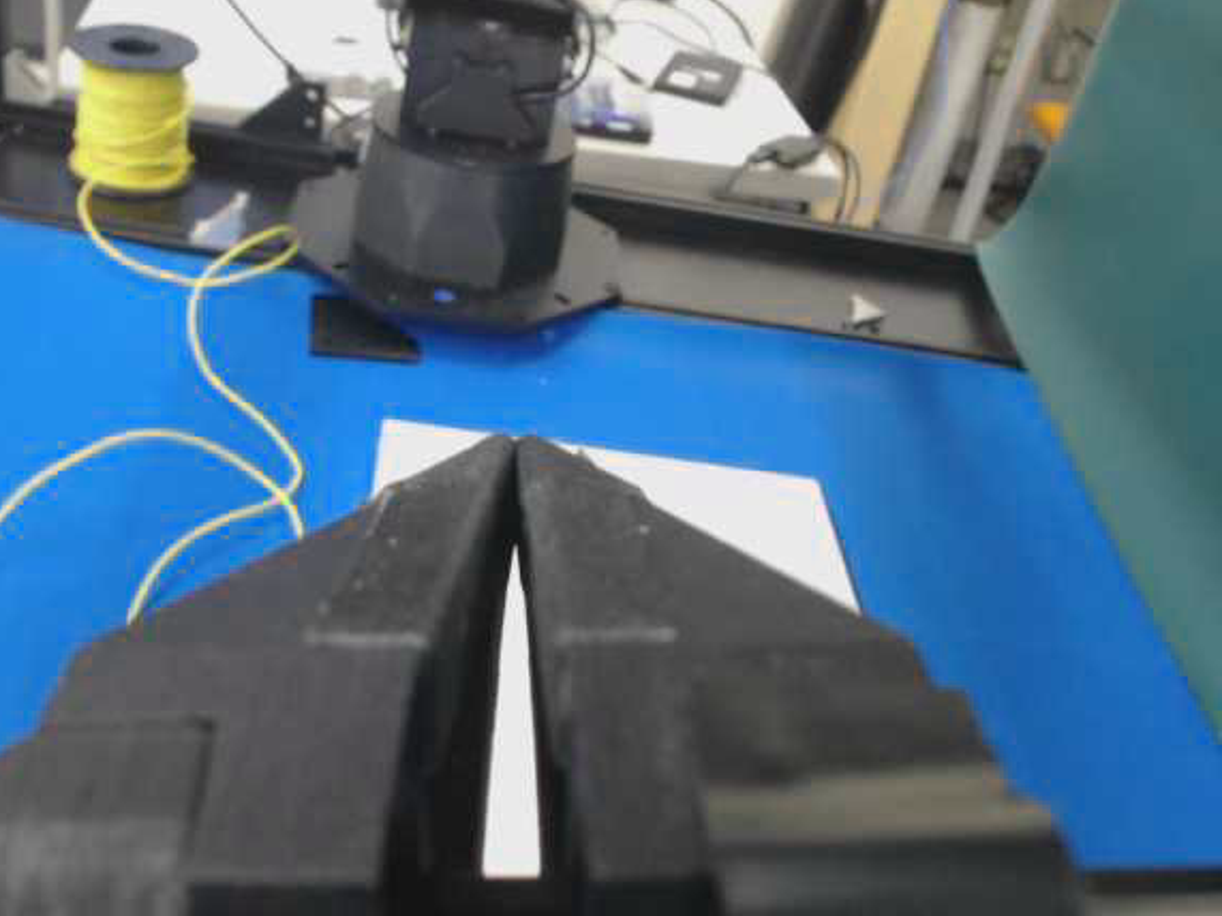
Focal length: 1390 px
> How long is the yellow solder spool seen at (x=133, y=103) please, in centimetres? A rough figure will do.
11cm
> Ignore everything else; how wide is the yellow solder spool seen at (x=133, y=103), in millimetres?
69mm
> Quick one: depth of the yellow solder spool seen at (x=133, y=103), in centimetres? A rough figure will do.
85cm
